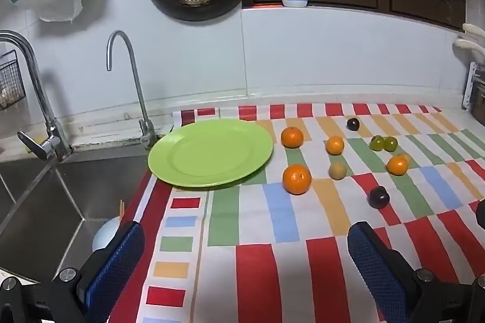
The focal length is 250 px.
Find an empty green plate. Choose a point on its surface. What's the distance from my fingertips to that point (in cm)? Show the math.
Where the fingertips would meet: pixel (245, 217), depth ≈ 13.1 cm
Empty green plate: pixel (211, 152), depth ≈ 43.7 cm
Forward = object depth - fingertip depth = 43.7 - 13.1 = 30.6 cm
Right of the fingertips ≈ -6.2 cm
Down from the fingertips ≈ -3.6 cm
Distance = √(forward² + right² + down²) = √(30.6² + (-6.2)² + (-3.6)²) = 31.4 cm
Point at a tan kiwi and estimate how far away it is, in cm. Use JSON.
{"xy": [337, 170], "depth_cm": 34.7}
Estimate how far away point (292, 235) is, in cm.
27.4
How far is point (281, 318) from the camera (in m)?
0.189
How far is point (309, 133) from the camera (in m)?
0.483
